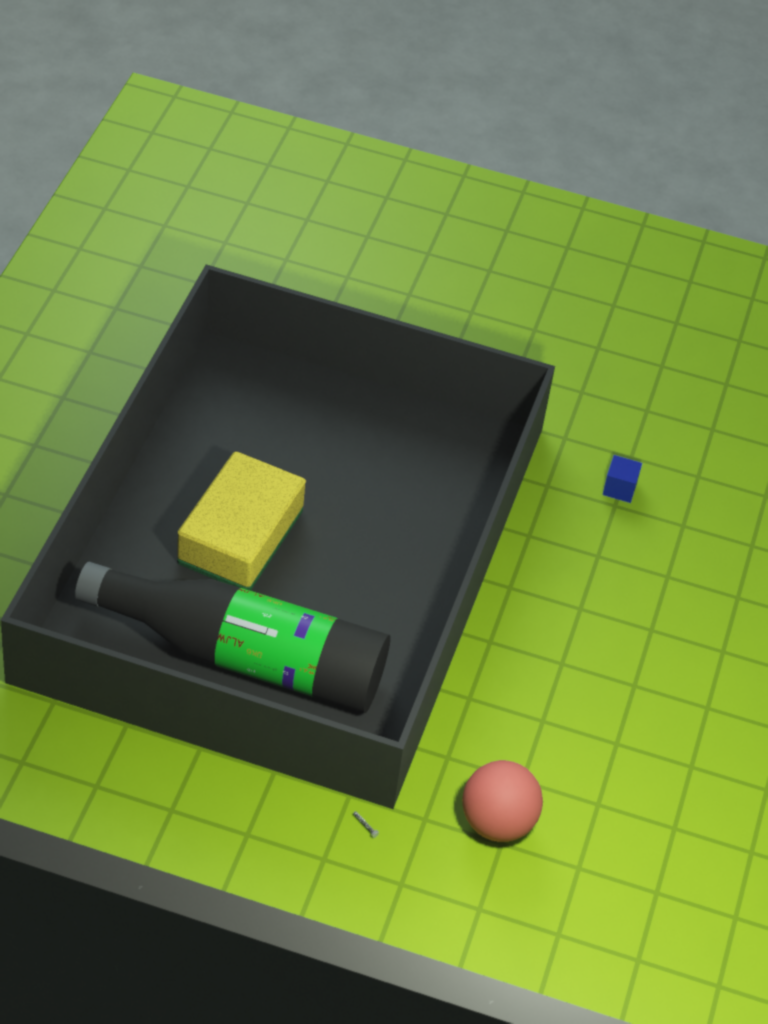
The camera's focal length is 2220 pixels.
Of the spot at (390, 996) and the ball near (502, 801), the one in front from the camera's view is the spot at (390, 996).
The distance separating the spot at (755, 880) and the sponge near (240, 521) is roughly 0.5 metres.
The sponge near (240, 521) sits 1.7 metres from the camera.
